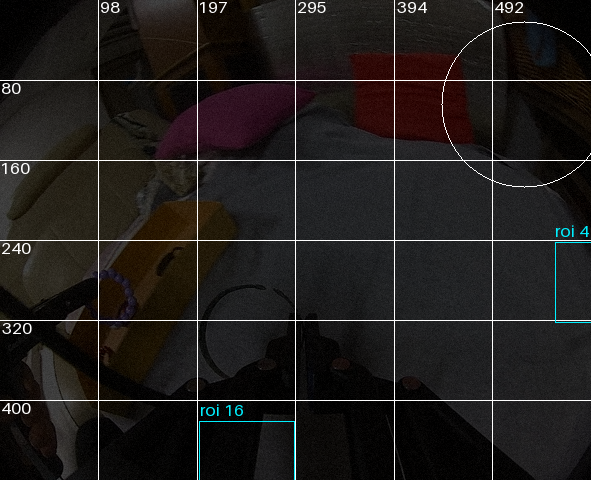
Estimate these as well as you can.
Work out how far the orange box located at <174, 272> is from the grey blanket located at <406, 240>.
About 0.309 m
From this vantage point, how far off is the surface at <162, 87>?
About 0.679 m
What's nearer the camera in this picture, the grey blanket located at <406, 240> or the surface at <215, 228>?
The grey blanket located at <406, 240>
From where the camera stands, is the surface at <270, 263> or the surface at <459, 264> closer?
The surface at <459, 264>
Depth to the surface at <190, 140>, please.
About 0.470 m
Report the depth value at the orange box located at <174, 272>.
About 0.268 m
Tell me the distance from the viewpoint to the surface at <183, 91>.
About 0.728 m
